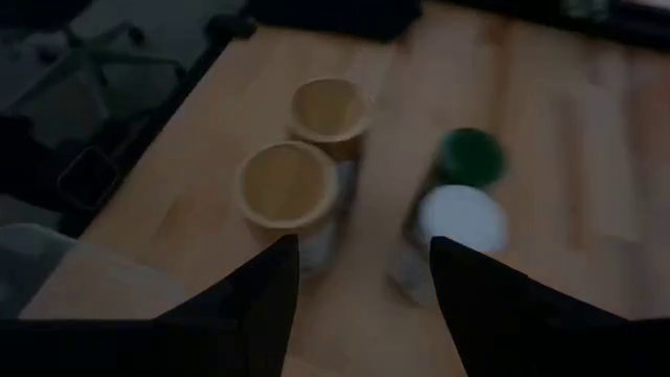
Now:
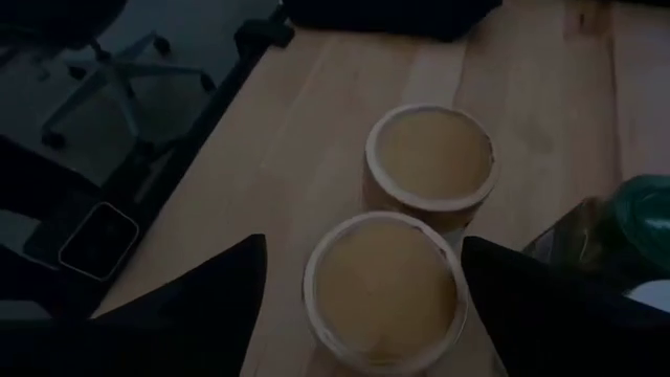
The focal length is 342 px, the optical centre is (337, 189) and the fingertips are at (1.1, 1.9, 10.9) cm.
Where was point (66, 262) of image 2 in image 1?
[62, 190]
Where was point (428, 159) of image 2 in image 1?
[326, 111]
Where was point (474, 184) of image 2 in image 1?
[350, 125]
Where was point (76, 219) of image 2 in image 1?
[72, 157]
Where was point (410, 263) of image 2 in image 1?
[301, 169]
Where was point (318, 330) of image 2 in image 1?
[243, 208]
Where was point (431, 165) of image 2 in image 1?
[327, 115]
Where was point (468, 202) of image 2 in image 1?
[345, 137]
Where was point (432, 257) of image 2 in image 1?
[315, 165]
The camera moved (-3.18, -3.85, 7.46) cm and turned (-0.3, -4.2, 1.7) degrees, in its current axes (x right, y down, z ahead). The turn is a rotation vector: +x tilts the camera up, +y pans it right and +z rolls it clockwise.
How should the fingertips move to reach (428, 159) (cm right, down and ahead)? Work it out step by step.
Match in image 1: (326, 111)
Lens distortion: small
With the camera's turn undone = (326, 111) rotated by (0.3, 4.2, -1.7) degrees = (349, 109)
Shift in x = 349 - 428 = -79 px
Pixels from centre = 349 - 337 = 12 px
Depth = (focal length · move right - pixels from centre · move ahead) / shift = (342 · (-3.18) - 12 · 7.46) / (-79) = (-1087.56 - 89.52) / (-79) = -1177.08 / (-79) = 14.9 cm
Right of the camera = (x - centre x) · depth / focal length = (428 - 337) · 14.9 / 342 = 4.0 cm
Down from the camera = (y - centre y) · depth / focal length = (159 - 189) · 14.9 / 342 = -1.3 cm
Offset = (right, down, depth) - fingertips = (4.0, -1.3, 14.9) - (1.1, 1.9, 10.9) = (2.9, -3.2, 4.0) cm
Between the fingers? no
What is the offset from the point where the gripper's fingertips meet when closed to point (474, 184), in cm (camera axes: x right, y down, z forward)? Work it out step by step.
Match in image 1: (350, 125)
Lens distortion: small
With the camera's turn undone = (350, 125) rotated by (0.3, 4.2, -1.7) degrees = (373, 122)
Shift in x = 373 - 474 = -101 px
Pixels from centre = 373 - 337 = 36 px
Depth = (focal length · move right - pixels from centre · move ahead) / shift = (342 · (-3.18) - 36 · 7.46) / (-101) = (-1087.56 - 268.56) / (-101) = -1356.12 / (-101) = 13.4 cm
Right of the camera = (x - centre x) · depth / focal length = (474 - 337) · 13.4 / 342 = 5.4 cm
Down from the camera = (y - centre y) · depth / focal length = (184 - 189) · 13.4 / 342 = -0.2 cm
Offset = (right, down, depth) - fingertips = (5.4, -0.2, 13.4) - (1.1, 1.9, 10.9) = (4.3, -2.1, 2.5) cm
Between the fingers? no
